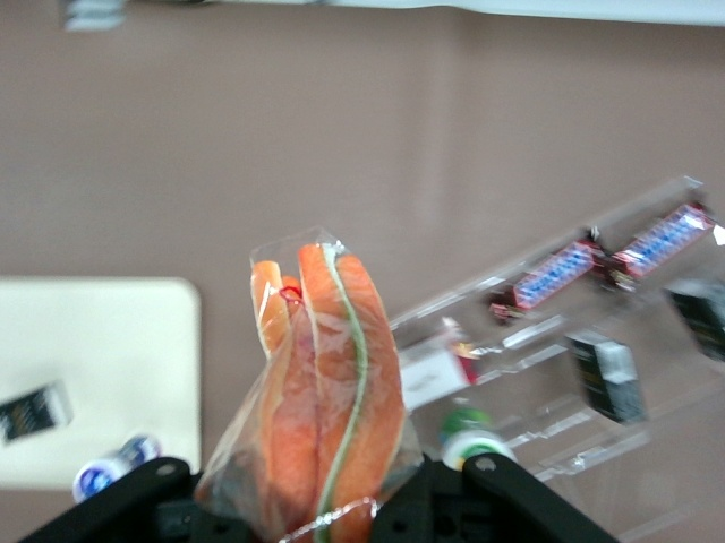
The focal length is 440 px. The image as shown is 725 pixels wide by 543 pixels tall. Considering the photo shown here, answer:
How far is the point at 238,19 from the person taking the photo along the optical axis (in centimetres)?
54.5

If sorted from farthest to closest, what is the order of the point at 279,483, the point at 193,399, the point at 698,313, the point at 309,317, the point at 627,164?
1. the point at 193,399
2. the point at 627,164
3. the point at 698,313
4. the point at 309,317
5. the point at 279,483

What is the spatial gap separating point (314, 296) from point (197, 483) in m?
0.06

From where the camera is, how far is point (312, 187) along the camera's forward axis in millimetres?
538

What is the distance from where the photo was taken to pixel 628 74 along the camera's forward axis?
50.5cm

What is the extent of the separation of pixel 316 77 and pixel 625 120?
0.37 metres

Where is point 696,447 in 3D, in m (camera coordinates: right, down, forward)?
(0.382, 0.204, 0.502)

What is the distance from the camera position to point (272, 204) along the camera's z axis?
54.2 cm

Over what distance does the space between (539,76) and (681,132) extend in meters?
0.17

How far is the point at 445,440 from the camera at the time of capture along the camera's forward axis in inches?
16.30

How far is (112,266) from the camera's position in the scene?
1.840 feet

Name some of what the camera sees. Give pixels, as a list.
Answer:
- clear-wrapped sandwich [323, 420]

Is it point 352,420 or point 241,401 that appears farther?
point 241,401

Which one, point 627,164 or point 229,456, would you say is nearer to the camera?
point 229,456

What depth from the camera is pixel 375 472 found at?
0.314 ft

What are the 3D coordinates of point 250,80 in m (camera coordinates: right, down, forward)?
(-0.146, -0.240, 0.544)

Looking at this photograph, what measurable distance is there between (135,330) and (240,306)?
0.14 meters

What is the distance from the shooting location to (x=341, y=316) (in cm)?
12.7
